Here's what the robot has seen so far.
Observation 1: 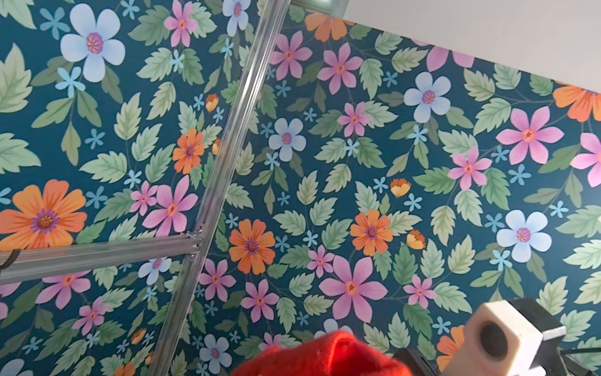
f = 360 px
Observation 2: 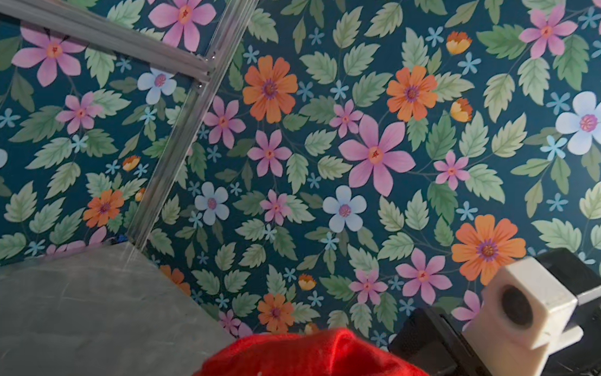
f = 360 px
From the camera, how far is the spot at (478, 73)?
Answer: 60.2 centimeters.
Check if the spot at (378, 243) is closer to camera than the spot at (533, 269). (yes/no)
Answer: No.
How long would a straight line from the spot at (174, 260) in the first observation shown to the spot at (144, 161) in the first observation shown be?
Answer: 26.2 centimeters.
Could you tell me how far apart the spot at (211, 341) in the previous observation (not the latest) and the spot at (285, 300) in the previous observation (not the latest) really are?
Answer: 22.1 centimeters.
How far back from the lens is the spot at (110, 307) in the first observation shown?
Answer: 71.1 centimeters.
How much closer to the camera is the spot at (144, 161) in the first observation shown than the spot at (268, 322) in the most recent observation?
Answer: 14.2 centimeters.
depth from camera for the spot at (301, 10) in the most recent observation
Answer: 71.3 centimeters.
